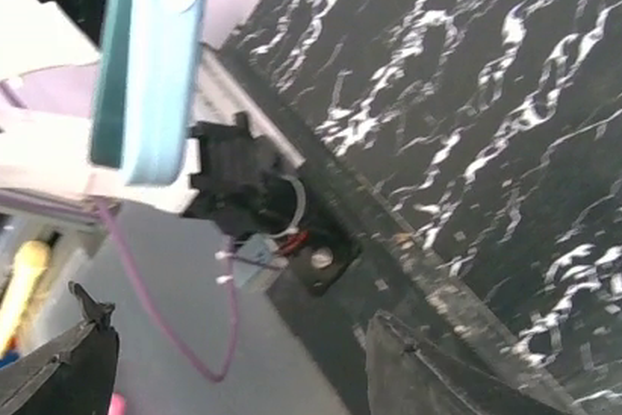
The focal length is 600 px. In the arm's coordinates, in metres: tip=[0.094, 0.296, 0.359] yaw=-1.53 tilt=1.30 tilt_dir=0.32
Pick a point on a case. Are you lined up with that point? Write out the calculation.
Case: at (158, 21)
Where the gripper would land, going straight down: (620, 397)
Gap right in the picture ≈ 0.037 m (as if seen from straight overhead; perspective puts the point's pixel left of the landing spot)
Gap up in the picture ≈ 0.040 m
Picture right, in the arm's axes = (cos(yaw), sin(yaw)) = (cos(-1.53), sin(-1.53)) = (0.041, -0.999)
Picture up, in the arm's axes = (-sin(yaw), cos(yaw)) = (0.999, 0.041)
Move = gap right × picture right + gap up × picture up = 0.037 × (0.041, -0.999) + 0.040 × (0.999, 0.041) = (0.041, -0.035) m
Goal = tip + move = (0.094, 0.296) + (0.041, -0.035) = (0.135, 0.261) m
Distance to move = √(0.041² + (-0.035)²) = 0.054 m
Lined up (within 0.02 m)? 0.054 ≥ 0.02, so no
